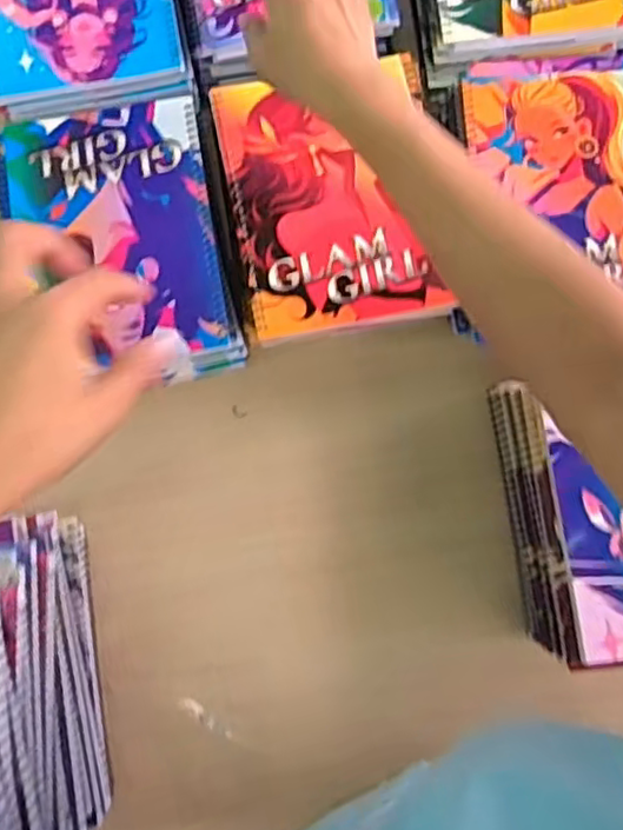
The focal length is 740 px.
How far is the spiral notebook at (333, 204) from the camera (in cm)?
53.7
